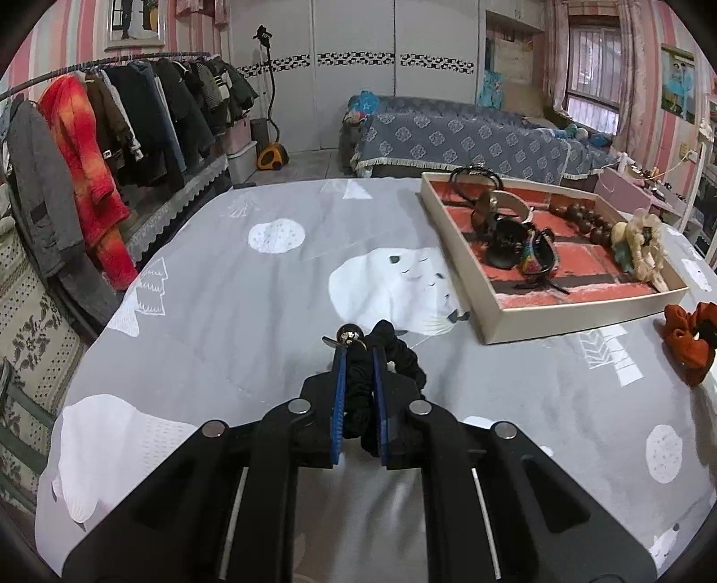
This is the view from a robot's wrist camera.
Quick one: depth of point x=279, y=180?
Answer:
around 244.4 centimetres
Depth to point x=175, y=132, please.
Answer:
around 109.2 centimetres
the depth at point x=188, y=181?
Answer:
around 150.1 centimetres
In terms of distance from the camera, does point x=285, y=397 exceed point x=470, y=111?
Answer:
no
